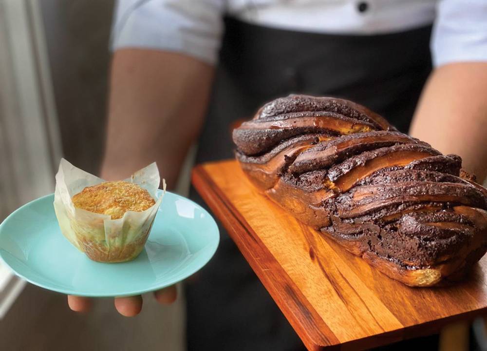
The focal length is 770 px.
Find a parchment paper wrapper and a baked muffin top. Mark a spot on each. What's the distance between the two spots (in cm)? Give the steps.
Parchment paper wrapper: at (102, 225), depth ≈ 61.3 cm
Baked muffin top: at (114, 199), depth ≈ 63.4 cm
Gap across the image ≈ 2.1 cm
Depth gap = 63.4 − 61.3 = 2.1 cm
Distance = √(gap across the image² + depth gap²) = √(2.1² + 2.1²) = 3.0 cm
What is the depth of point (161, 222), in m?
0.659
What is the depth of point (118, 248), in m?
0.619
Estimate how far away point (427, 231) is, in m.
0.629
